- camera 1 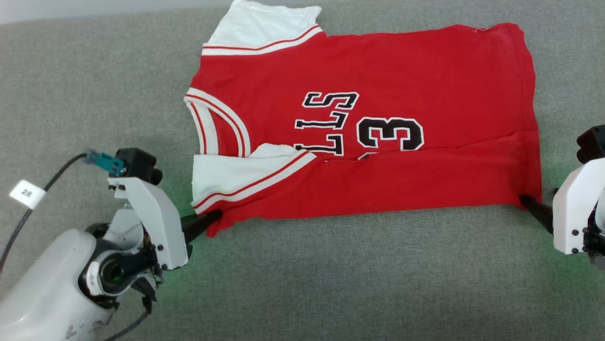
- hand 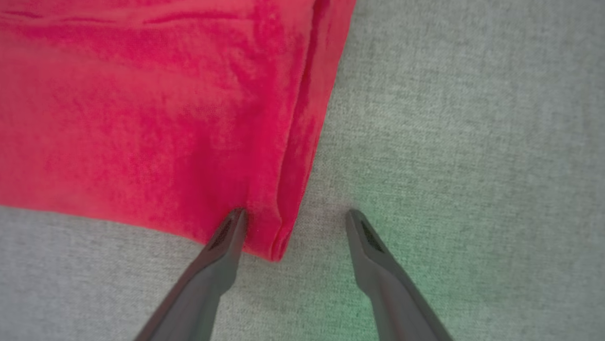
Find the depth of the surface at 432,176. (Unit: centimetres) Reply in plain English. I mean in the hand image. Close to 10.2 centimetres.
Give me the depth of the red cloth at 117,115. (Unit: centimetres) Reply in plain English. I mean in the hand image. Looks like 9.0 centimetres.
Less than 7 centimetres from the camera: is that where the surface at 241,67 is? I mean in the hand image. No.
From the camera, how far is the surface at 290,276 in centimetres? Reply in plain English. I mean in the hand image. Roughly 10.1 centimetres from the viewpoint.
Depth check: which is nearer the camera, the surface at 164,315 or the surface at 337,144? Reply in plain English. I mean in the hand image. the surface at 164,315
